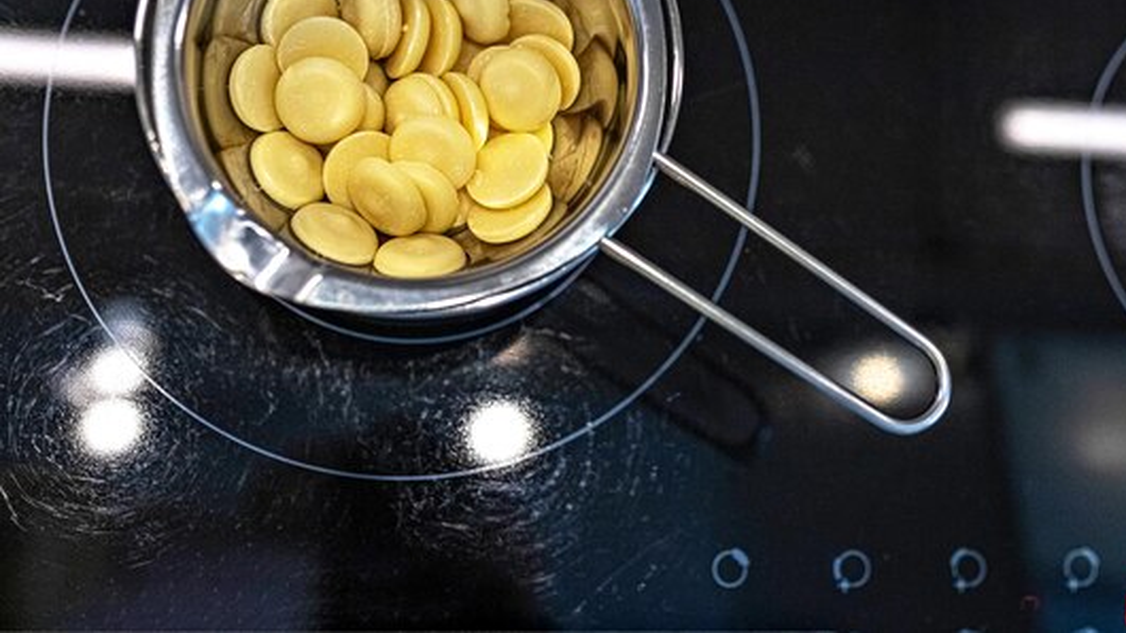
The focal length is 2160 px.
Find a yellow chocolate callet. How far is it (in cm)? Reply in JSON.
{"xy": [323, 43], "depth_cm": 60.0}
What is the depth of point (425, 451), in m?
0.598
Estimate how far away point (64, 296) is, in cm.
58.9
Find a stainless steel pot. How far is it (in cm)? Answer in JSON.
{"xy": [640, 62], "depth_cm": 60.2}
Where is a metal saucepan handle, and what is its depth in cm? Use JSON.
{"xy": [772, 345], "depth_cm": 59.3}
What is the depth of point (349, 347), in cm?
60.0
